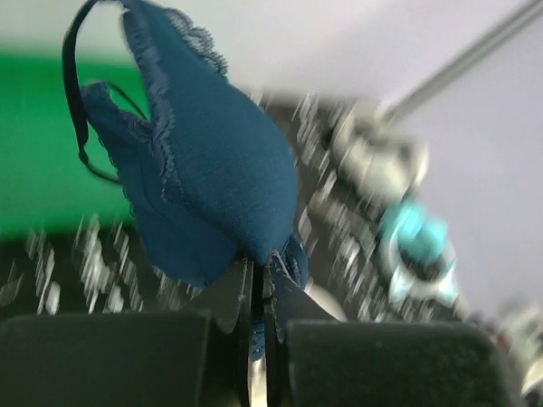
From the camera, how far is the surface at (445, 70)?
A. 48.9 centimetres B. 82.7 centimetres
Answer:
B. 82.7 centimetres
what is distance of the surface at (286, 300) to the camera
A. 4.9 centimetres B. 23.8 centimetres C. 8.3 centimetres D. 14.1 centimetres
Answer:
C. 8.3 centimetres
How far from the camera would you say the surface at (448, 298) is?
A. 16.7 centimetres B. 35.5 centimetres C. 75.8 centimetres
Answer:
C. 75.8 centimetres
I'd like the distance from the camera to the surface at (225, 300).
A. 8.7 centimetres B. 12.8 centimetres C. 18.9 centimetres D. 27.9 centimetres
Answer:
A. 8.7 centimetres
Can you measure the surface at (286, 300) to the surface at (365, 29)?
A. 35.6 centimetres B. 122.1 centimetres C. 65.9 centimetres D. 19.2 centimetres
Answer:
C. 65.9 centimetres
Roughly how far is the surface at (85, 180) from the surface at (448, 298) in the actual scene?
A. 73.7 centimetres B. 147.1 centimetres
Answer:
A. 73.7 centimetres
